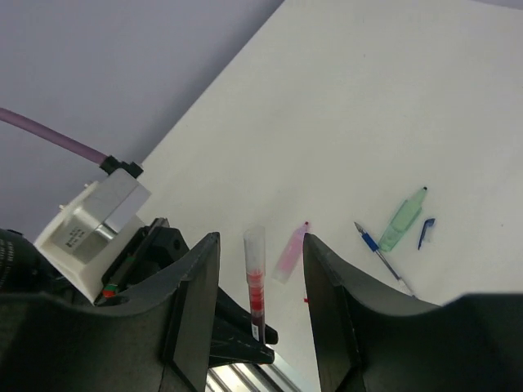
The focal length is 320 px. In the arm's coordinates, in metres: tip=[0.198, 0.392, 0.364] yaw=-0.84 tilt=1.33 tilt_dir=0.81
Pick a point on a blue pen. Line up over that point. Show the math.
Blue pen: at (368, 238)
Where the gripper would land: (344, 314)
Offset right in the picture ≈ 0.046 m
Offset up in the picture ≈ 0.104 m
Picture right, in the arm's axes = (cos(yaw), sin(yaw)) = (cos(-0.84), sin(-0.84)) = (0.667, -0.745)
Picture up, in the arm's axes = (-sin(yaw), cos(yaw)) = (0.745, 0.667)
Move = offset right * picture right + offset up * picture up = 0.046 * (0.667, -0.745) + 0.104 * (0.745, 0.667) = (0.108, 0.035) m
Goal = tip + move = (0.198, 0.392) + (0.108, 0.035) = (0.306, 0.427) m
Distance to move = sqrt(0.108^2 + 0.035^2) = 0.114 m
Lined up before moving (within 0.02 m)? 0.114 >= 0.02, so no
